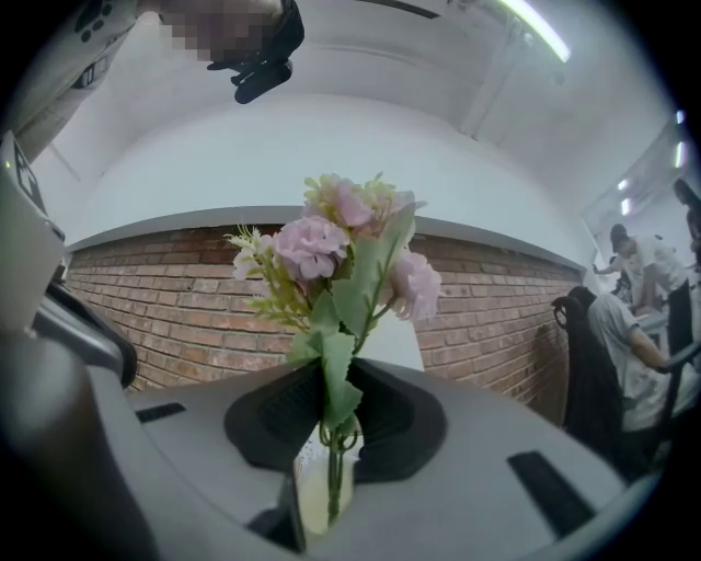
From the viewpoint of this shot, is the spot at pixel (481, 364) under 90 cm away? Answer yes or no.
Yes

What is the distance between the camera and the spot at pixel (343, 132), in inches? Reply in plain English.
The camera sees the spot at pixel (343, 132) at a depth of 27.5 in.

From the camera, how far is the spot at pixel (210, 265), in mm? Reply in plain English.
The z-distance from the camera to the spot at pixel (210, 265) is 503 mm.

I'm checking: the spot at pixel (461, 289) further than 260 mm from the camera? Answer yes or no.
Yes

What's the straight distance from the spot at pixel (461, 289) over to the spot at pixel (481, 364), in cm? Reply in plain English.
Measured point to point, the spot at pixel (461, 289) and the spot at pixel (481, 364) are 30.1 cm apart.

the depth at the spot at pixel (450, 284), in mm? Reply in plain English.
The depth of the spot at pixel (450, 284) is 582 mm.

